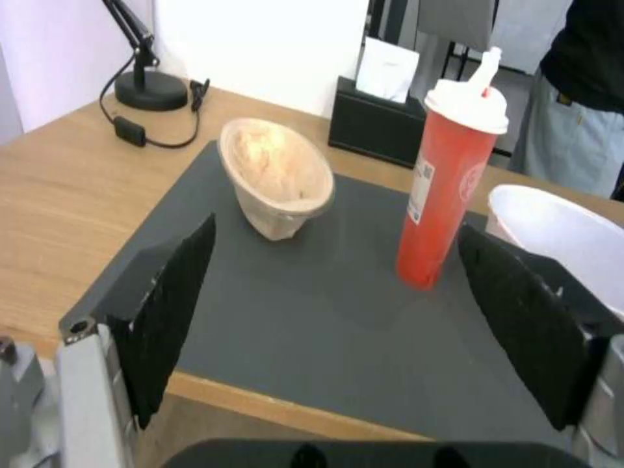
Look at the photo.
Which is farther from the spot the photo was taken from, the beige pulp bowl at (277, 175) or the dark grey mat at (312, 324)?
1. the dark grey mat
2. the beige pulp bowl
2
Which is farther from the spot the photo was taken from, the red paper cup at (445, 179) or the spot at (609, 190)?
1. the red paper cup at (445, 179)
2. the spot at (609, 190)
2
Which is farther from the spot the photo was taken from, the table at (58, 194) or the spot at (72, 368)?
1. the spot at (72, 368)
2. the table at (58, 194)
2
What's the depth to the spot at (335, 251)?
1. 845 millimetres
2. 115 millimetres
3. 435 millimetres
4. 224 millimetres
3
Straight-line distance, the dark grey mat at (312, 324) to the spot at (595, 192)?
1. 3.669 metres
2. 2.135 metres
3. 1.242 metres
3
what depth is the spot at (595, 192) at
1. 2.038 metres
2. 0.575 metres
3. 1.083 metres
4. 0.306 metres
3
